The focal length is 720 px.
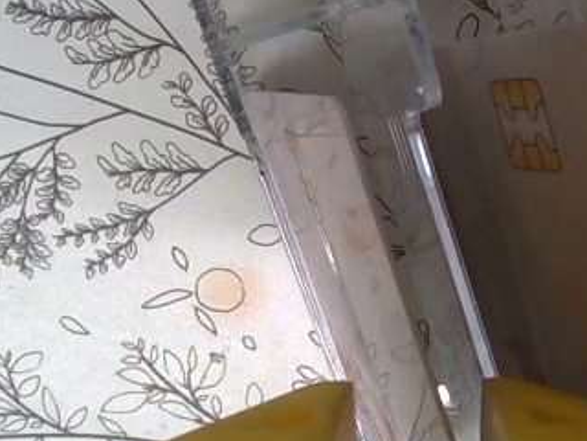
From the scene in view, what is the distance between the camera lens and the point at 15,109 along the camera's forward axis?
0.433 ft

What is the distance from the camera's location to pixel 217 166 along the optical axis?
13.2cm

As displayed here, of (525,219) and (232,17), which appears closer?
(525,219)

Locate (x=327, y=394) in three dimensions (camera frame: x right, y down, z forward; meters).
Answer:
(0.004, 0.020, 0.088)

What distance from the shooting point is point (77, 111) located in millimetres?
131

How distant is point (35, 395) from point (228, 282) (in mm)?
43

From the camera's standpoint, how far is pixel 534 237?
84 mm

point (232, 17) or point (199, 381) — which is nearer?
point (232, 17)

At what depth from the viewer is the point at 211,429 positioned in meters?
0.082

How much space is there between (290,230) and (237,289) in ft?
0.050

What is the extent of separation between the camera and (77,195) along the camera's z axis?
0.136 metres

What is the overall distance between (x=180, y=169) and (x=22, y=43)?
3.4cm

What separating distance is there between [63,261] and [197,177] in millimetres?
29

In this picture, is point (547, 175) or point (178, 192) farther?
point (178, 192)

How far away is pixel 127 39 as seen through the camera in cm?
12.7

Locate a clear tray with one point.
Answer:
(369, 48)

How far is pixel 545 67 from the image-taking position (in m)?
0.070

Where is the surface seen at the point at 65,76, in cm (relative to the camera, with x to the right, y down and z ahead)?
(-3.9, -2.5, 13.0)
